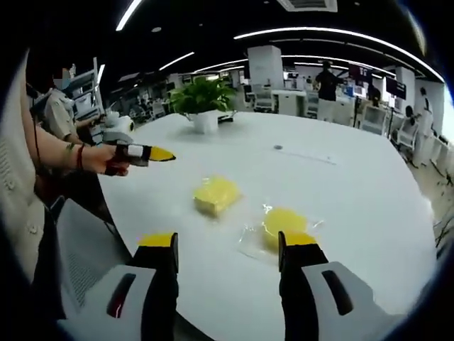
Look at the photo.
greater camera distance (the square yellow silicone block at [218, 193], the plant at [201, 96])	plant
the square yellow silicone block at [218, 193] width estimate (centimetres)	10.6
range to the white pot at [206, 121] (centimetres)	80.1
